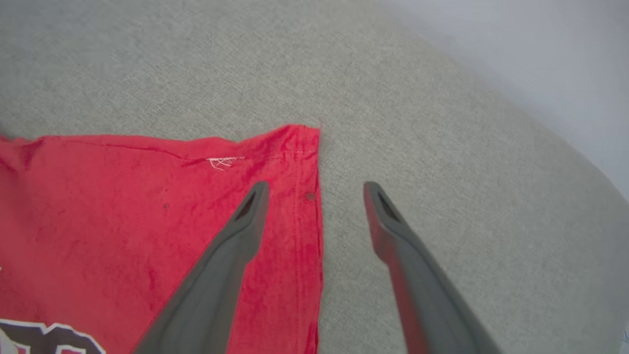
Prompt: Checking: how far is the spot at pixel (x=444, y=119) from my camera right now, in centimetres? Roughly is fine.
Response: Measured from the camera, the spot at pixel (x=444, y=119) is 24 centimetres away.

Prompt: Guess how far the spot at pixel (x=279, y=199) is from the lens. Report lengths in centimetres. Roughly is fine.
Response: Seen from the camera, the spot at pixel (x=279, y=199) lies at a depth of 19 centimetres.

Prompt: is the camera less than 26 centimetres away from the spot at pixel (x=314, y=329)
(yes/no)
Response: yes

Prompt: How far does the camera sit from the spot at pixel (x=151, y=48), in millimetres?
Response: The distance from the camera to the spot at pixel (x=151, y=48) is 203 millimetres.

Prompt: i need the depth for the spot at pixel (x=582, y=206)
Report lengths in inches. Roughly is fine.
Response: Looking through the camera, the spot at pixel (x=582, y=206) is about 10 inches away.

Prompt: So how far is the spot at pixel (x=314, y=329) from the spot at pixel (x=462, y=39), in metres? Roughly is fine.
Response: Going straight from the spot at pixel (x=314, y=329) to the spot at pixel (x=462, y=39) covers 0.45 metres.

